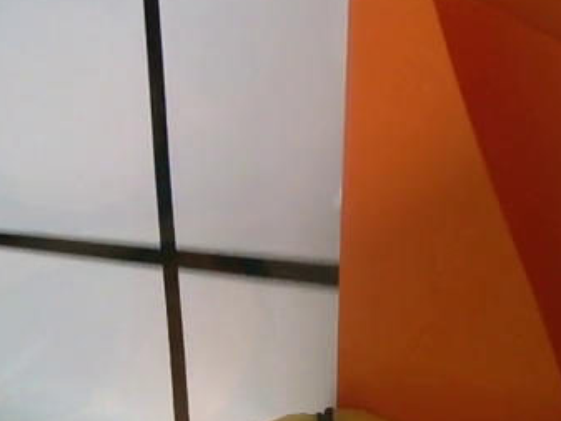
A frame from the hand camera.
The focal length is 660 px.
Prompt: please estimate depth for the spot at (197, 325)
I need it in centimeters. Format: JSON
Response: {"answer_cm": 11.2}

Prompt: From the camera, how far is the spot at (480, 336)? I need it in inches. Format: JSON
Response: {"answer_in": 2.9}

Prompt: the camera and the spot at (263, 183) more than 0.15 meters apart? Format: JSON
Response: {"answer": false}

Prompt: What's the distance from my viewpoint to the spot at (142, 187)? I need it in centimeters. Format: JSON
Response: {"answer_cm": 11.7}

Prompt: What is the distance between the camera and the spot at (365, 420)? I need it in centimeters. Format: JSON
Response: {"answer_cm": 8.6}

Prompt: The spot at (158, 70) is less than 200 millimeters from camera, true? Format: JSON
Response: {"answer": true}

